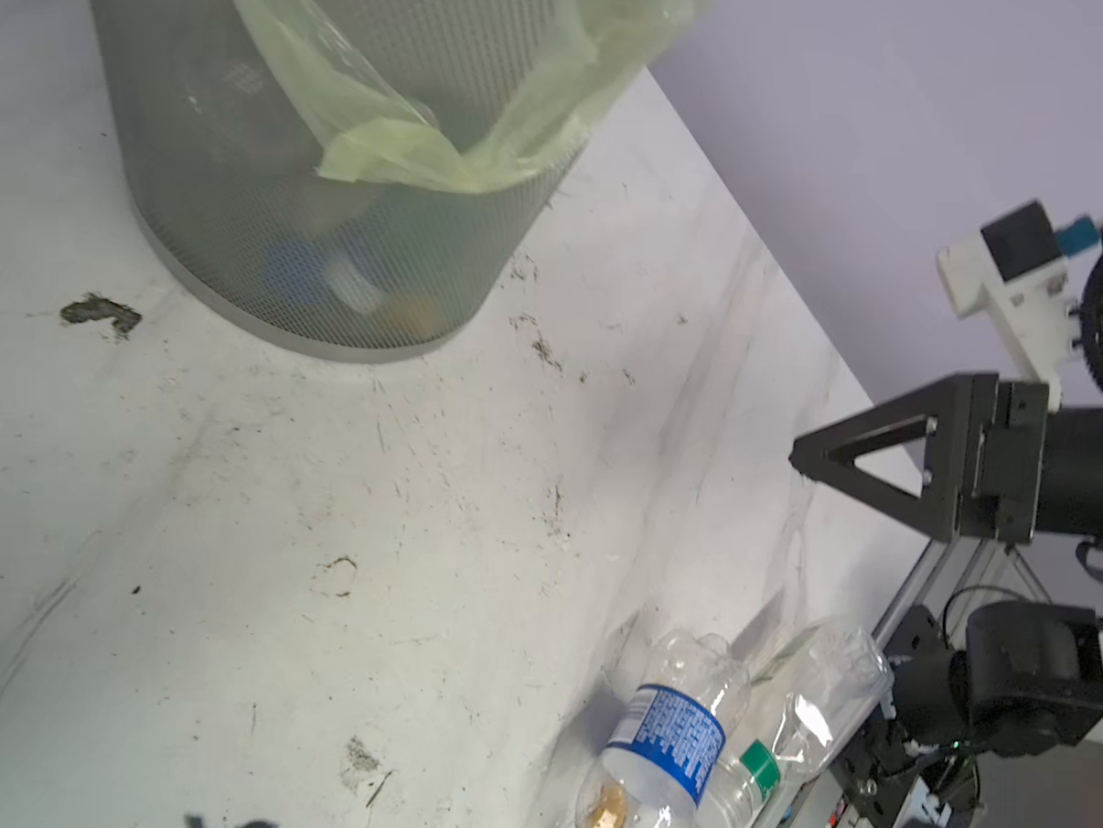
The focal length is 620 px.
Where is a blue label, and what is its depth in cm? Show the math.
Position in the image: (672, 736)
Endpoints: (656, 764), (698, 703)
Span in the image = sqrt((698 - 656)**2 + (764 - 703)**2) = 74 px
True span ~ 3.8 cm
Depth = focal length * true span / span in the image = 620 * 3.8 / 74 = 31.8 cm
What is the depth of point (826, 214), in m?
0.686
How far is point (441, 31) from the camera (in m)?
0.188
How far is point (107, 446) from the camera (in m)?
0.293
